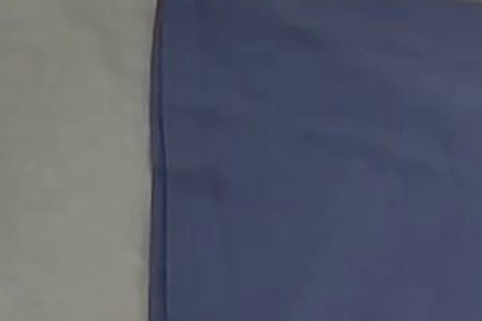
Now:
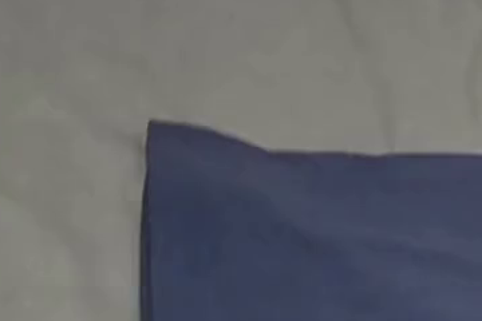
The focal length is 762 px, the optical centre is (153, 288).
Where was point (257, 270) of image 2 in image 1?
[257, 51]
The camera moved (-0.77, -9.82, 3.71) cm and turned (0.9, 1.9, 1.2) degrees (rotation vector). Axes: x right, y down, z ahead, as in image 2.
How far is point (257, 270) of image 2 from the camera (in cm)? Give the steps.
Same point in image 1: (257, 51)
Lens distortion: too large to triangulate
Estimated depth ≈ 30.5 cm
